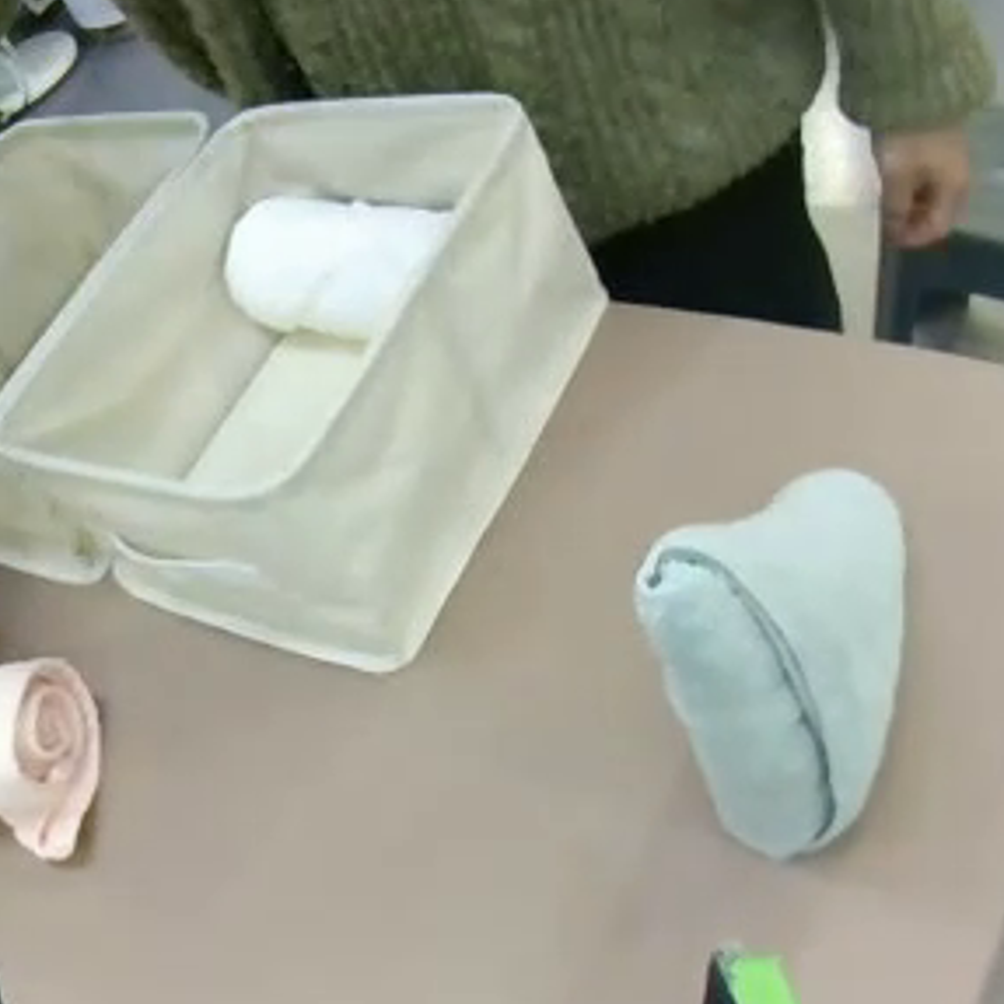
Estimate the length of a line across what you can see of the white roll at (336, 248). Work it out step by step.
True size ≈ 8.0 cm
Opposite edges: (328, 335), (341, 202)
Size in pixels = √((341 - 328)² + (335 - 202)²) = 134 px
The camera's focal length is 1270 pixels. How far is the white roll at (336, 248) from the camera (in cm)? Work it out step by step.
Distance from the camera = focal length × true size / size in pixels = 1270 × 8.0 / 134 = 75.8 cm
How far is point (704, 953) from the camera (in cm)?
50.8
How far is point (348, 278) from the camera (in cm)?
70.3
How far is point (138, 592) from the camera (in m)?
0.738
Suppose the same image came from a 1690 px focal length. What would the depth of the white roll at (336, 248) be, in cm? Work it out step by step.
Distance from the camera = focal length × true size / size in pixels = 1690 × 8.0 / 134 = 100.9 cm
